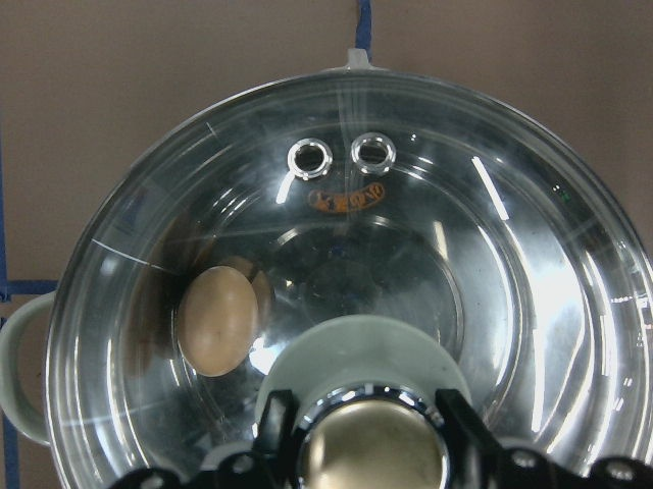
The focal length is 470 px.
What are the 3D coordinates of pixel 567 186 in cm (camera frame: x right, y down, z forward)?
(9.9, -2.3, 19.9)

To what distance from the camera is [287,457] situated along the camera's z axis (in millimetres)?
132

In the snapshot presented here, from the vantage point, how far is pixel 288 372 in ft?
0.516

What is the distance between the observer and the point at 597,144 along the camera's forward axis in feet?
1.022

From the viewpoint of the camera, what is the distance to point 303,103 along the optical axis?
0.665 feet

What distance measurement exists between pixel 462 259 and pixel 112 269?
18.0 centimetres

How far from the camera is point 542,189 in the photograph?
208 millimetres

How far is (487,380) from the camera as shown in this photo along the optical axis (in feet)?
0.882

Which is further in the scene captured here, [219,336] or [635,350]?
[219,336]

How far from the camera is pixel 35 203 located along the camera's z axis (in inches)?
12.27

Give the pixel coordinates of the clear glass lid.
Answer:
(490, 266)

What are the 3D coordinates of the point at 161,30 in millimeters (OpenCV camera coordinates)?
(-111, -137, 305)

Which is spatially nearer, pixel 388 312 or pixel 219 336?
pixel 219 336

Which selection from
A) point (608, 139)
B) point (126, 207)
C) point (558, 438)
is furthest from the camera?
point (608, 139)

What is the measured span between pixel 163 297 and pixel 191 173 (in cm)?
6.4

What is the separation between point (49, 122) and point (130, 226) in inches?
6.59

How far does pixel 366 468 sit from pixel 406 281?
162 millimetres

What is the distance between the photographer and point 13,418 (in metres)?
0.198
